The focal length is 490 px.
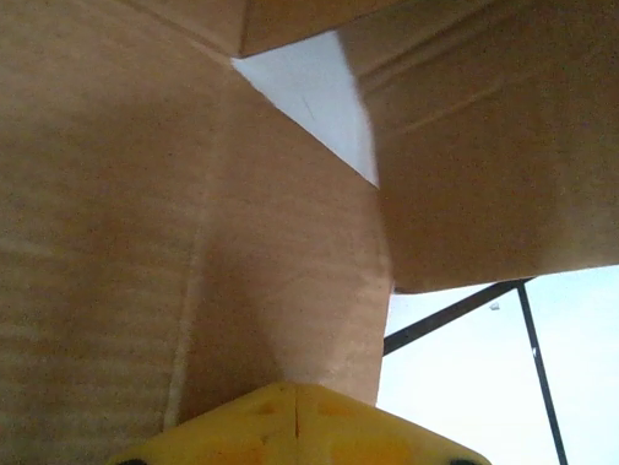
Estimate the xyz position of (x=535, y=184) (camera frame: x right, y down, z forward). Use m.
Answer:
(0.041, -0.009, 0.091)

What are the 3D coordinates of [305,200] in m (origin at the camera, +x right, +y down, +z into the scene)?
(-0.001, -0.007, 0.106)

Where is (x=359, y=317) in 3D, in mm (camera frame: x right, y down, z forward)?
(11, 19, 111)

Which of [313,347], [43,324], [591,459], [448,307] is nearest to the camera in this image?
[43,324]

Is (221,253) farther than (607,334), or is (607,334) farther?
(607,334)

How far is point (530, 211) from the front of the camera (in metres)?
0.093

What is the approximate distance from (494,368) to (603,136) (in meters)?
0.076

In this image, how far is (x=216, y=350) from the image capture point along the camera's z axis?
0.091m

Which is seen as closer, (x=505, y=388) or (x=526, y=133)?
(x=526, y=133)

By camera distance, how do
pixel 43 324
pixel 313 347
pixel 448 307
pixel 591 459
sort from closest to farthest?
pixel 43 324
pixel 313 347
pixel 448 307
pixel 591 459

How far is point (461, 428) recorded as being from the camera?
126 mm

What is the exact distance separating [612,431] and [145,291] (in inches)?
6.42

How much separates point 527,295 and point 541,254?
0.200 ft

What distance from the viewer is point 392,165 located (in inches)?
4.47

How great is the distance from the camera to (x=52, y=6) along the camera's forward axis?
0.264 ft

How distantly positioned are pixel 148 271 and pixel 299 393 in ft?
0.113

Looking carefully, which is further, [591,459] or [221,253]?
[591,459]

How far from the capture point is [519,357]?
0.466 ft

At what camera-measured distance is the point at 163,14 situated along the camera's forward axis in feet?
0.301

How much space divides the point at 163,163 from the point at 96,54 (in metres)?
0.022

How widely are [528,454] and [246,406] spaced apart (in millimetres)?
100

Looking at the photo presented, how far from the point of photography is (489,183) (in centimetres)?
9.7

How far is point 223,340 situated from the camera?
3.63 inches
